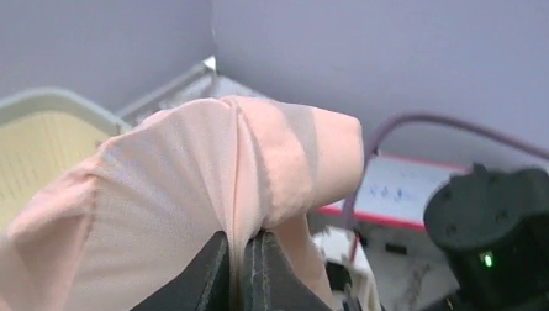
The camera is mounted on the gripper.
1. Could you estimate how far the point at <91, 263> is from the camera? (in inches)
6.2
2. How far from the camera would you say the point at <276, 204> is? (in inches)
5.6
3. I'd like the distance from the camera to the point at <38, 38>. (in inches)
27.7
